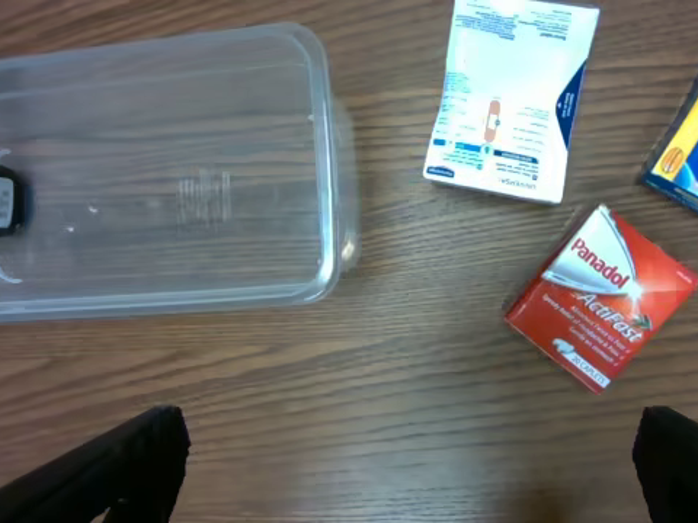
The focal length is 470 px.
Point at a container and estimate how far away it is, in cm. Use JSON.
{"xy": [170, 138], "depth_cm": 33.4}
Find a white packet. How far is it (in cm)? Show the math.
Position in the image: (519, 38)
Endpoints: (445, 81), (576, 106)
Size in pixels = sqrt((576 - 445)^2 + (106 - 81)^2) = 133 px
Actual size ≈ 7.4 cm
Depth = focal length * actual size / size in pixels = 470 * 7.4 / 133 = 26.2 cm
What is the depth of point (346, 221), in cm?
31.9
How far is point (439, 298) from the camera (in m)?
0.311
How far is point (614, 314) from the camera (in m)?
0.268
